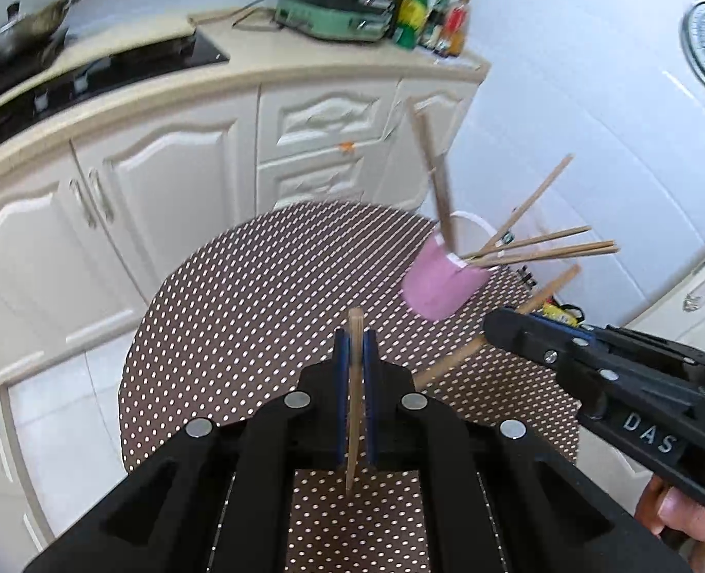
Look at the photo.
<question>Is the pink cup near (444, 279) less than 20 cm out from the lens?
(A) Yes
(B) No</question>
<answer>(B)</answer>
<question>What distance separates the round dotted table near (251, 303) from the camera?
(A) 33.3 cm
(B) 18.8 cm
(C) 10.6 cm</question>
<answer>(A)</answer>
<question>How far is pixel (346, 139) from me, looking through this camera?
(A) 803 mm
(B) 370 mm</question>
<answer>(A)</answer>
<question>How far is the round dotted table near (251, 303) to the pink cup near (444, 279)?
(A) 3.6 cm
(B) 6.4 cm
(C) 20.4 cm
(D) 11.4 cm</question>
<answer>(C)</answer>
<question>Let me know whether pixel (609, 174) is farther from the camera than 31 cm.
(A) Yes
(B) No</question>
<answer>(A)</answer>
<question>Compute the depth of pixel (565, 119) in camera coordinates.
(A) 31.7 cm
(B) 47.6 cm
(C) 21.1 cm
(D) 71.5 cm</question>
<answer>(D)</answer>
